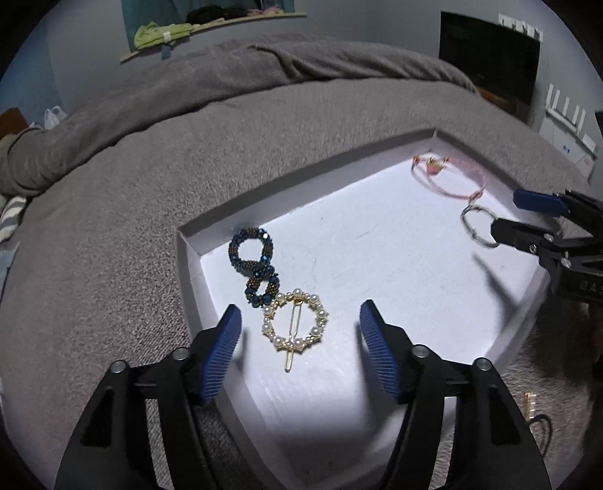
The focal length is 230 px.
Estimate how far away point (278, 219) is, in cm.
19.1
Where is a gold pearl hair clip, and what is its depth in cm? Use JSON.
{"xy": [294, 344], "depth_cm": 12.9}
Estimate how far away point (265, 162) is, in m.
0.25
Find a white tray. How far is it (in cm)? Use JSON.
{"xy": [357, 230], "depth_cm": 17.7}
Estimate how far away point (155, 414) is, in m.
0.10
